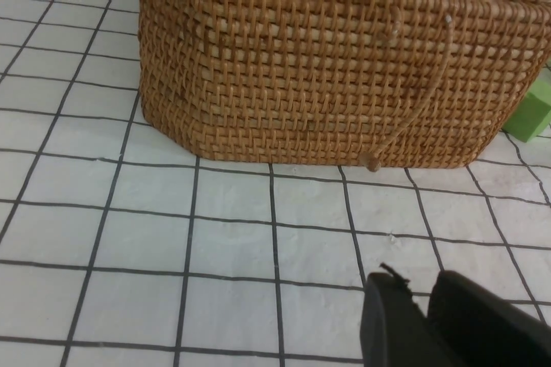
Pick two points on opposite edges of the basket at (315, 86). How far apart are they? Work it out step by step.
True size: about 25.1 cm
Edge pixels: (139, 85), (530, 85)
Apparent size = 530 - 139 = 391 px
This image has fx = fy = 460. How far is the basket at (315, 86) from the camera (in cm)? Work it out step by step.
Distance from the camera = focal length * true size / apparent size = 460 * 25.1 / 391 = 29.5 cm
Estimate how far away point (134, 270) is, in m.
0.240
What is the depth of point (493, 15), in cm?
25.0
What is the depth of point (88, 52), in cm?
37.5
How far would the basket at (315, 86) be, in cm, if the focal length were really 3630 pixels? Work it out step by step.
Distance from the camera = focal length * true size / apparent size = 3630 * 25.1 / 391 = 233.0 cm
